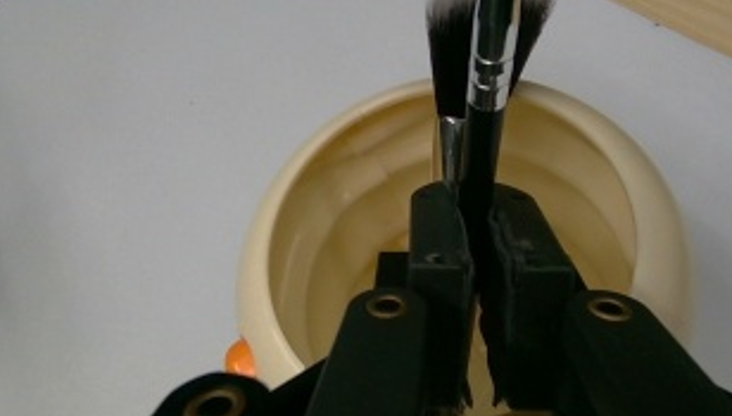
Does the thin black brush handle at pixel 483,101 appear deeper in the image than the spot at 633,105? no
Is the spot at 243,129 or the soft brush at pixel 452,22 the nearer one? The soft brush at pixel 452,22 is nearer the lens.
Roughly how much farther back than the spot at 264,376 is the spot at 181,248? It's 147 mm deeper.
Which has more distance from the camera: the spot at 581,219 or the spot at 84,395? Looks like the spot at 84,395.
Estimate depth: the spot at 600,353. About 59 mm from the camera.
How far does the spot at 181,248 sit from the thin black brush handle at pixel 483,101? approx 207 mm
